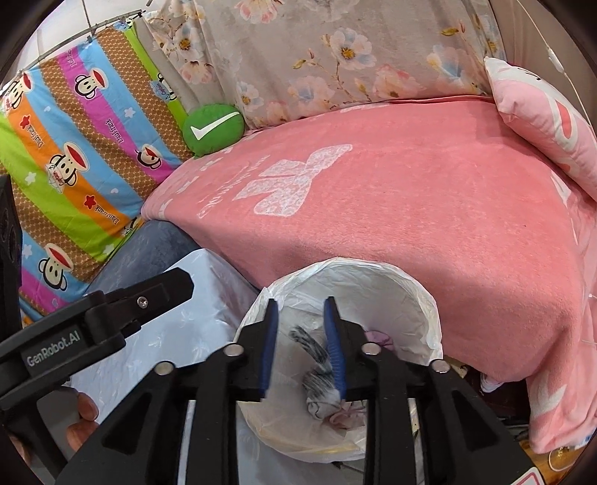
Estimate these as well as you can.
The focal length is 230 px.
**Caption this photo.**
A black gripper reaches over a lined bin beside a pink-covered bed.

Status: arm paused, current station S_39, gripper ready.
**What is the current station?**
The current station is S_39.

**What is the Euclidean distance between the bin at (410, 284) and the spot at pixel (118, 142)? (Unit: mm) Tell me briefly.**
Approximately 1264 millimeters.

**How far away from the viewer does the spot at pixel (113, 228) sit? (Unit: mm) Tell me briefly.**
Looks like 853 millimeters.

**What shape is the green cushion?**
Round

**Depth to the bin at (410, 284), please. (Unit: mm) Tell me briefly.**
Close to 240 millimeters.

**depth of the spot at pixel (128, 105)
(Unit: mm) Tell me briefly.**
The camera is 742 millimeters from the spot at pixel (128, 105).

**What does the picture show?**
A two-jawed gripper is held over a white-lined bin with some cloth inside, next to a pink blanket, a floral fabric and a colorful striped cloth with cartoon monkeys.

